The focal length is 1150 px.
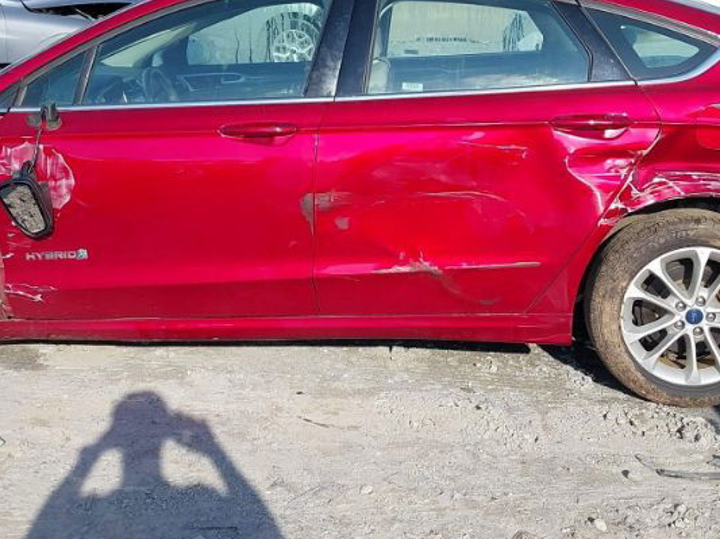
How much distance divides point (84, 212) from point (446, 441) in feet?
5.26

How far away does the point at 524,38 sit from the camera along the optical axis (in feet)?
14.3

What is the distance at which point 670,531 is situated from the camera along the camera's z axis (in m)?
3.61

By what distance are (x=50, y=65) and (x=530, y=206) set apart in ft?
6.35

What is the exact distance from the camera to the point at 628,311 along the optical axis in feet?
14.2

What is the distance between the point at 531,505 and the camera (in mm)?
3756

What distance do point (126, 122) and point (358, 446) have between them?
4.91ft

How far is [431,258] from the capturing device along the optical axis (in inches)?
169

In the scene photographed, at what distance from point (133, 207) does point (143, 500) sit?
1.15 meters

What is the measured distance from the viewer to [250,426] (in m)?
4.24

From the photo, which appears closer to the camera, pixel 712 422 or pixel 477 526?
pixel 477 526

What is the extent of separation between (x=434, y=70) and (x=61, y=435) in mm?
1923

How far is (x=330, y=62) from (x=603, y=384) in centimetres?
169

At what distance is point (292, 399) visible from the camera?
448 centimetres

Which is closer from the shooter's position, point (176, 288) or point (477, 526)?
point (477, 526)

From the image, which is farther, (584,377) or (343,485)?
(584,377)

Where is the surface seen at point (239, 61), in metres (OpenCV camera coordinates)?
(-0.47, -0.81, 4.45)

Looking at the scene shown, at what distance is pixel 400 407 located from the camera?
443 centimetres

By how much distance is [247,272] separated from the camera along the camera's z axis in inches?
171

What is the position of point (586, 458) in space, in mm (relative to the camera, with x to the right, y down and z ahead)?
(794, 660, 4069)

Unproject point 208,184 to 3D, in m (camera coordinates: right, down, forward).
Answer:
(-0.56, -0.32, 4.26)
